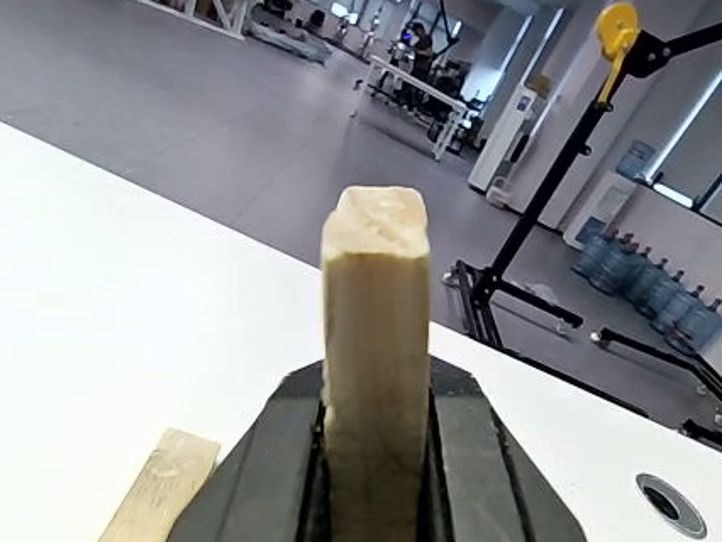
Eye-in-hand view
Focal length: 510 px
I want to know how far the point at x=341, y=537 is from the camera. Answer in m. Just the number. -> 0.069
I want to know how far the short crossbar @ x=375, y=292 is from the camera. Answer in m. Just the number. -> 0.061
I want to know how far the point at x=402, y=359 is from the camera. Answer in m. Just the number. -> 0.062
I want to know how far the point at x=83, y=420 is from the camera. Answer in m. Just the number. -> 0.226
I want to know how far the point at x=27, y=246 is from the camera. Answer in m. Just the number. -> 0.317
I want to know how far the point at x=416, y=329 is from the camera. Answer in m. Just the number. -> 0.062
